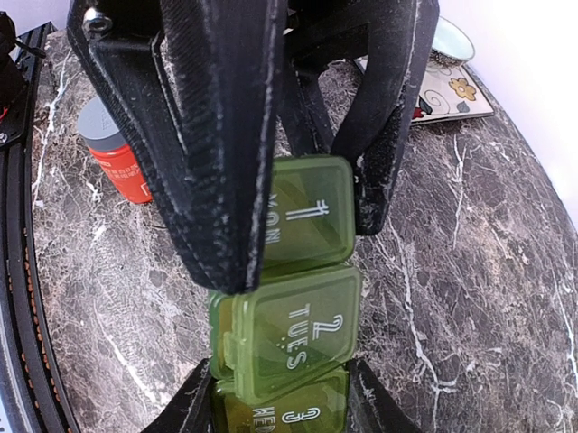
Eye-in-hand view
Tell me: does a rightward step of the gripper take it toward the grey cap at x=99, y=131? (Y/N)
Answer:
N
If the robot picked up the grey cap at x=99, y=131, which horizontal direction would it need to carry it to reach the green pill organizer at x=280, y=336?
Answer:
Right
In the image, should the grey cap at x=99, y=131 move up or down to reach the green pill organizer at x=280, y=336?
Answer:
Down
The green pill organizer at x=280, y=336 is where the grey cap at x=99, y=131 needs to go. Does it have to move closer to the camera or farther from the camera?
Answer:
Closer
